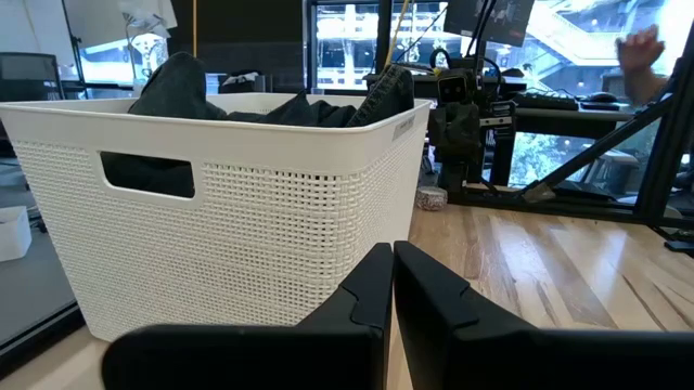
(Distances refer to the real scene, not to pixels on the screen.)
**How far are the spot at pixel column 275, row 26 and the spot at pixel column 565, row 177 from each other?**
3.032m

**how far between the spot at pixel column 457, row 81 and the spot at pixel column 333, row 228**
0.452m

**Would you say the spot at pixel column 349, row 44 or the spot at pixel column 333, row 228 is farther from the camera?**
the spot at pixel column 349, row 44

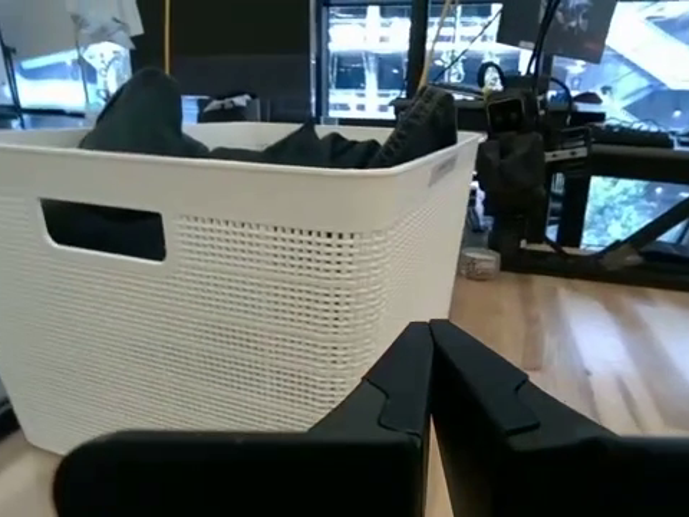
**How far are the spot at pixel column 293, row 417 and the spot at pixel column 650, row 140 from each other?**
1.054m

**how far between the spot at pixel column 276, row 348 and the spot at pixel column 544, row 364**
0.329m

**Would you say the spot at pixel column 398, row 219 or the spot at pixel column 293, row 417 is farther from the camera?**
the spot at pixel column 293, row 417

